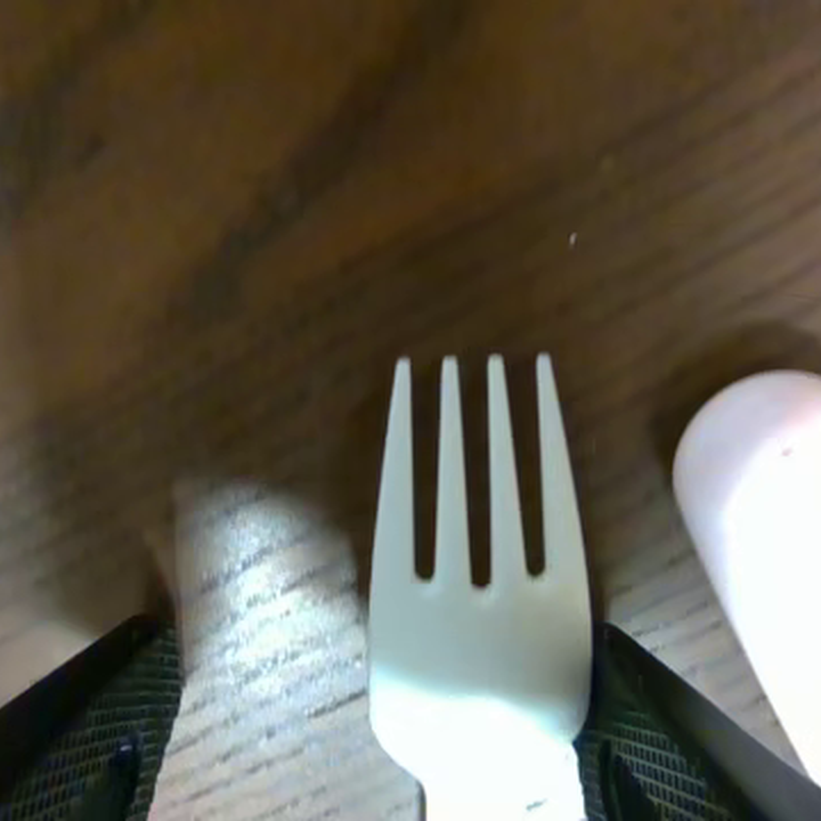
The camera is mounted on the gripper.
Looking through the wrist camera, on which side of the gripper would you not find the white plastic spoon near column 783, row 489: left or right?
Left.

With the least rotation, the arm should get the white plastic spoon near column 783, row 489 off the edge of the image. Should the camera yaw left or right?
Left.

